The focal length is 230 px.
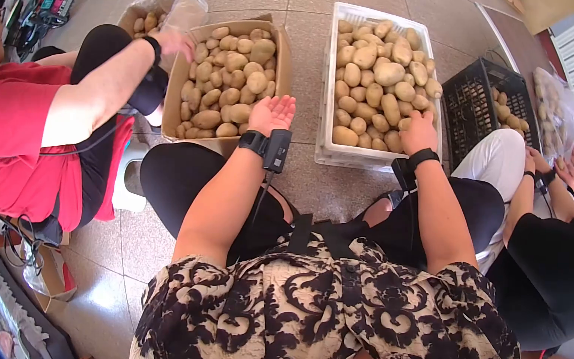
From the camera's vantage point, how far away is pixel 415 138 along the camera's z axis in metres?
0.39

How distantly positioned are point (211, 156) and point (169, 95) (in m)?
0.35

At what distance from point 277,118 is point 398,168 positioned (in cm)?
27.5

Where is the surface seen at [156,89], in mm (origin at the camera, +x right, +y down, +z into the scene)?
(-401, -265, 576)

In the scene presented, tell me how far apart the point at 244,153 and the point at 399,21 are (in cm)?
62.9

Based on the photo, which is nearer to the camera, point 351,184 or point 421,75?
point 421,75

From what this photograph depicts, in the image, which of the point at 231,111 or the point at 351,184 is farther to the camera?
the point at 351,184

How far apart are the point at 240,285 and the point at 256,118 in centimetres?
29.2

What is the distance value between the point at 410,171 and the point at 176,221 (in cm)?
45.9

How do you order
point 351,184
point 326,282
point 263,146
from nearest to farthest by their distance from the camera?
1. point 326,282
2. point 263,146
3. point 351,184

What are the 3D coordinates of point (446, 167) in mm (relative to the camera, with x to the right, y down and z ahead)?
(658, -45, 791)

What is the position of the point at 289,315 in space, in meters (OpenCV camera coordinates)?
(0.000, 0.126, 0.186)

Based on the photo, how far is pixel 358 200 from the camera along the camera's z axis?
0.77 meters

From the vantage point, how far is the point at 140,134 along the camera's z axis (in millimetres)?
795

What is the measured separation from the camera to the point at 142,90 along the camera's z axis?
0.54 metres

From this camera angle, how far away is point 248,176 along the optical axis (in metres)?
0.38

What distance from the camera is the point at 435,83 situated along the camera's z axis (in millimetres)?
480

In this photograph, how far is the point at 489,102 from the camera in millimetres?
504

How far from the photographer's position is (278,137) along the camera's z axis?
36.7cm

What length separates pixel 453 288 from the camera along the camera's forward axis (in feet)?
0.73

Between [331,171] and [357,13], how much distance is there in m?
0.54

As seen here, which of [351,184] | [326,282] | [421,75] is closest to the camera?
[326,282]
